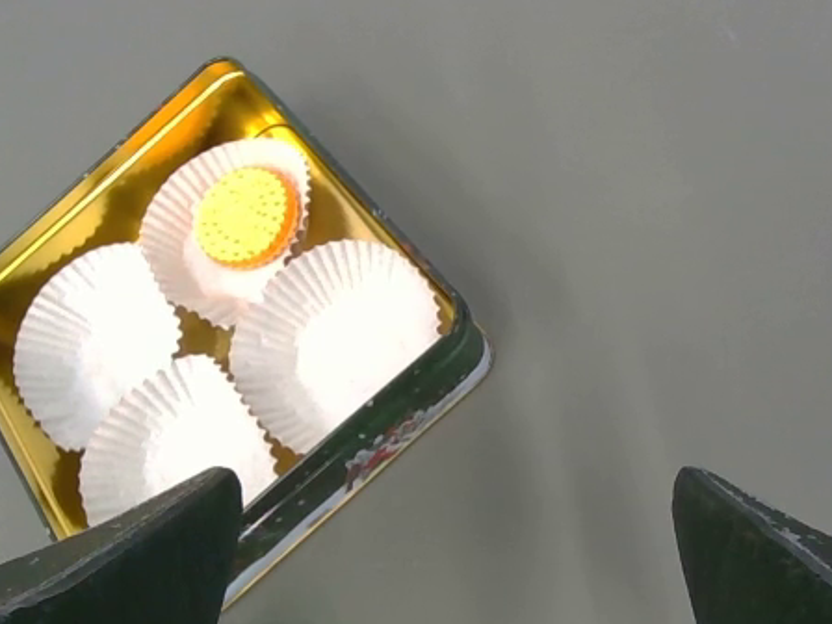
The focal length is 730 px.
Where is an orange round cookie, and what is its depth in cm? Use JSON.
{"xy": [247, 216], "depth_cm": 32.5}
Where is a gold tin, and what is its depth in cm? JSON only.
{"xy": [223, 104], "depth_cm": 32.2}
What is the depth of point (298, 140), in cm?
31.9
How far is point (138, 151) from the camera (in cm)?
31.5
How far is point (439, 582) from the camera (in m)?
0.282
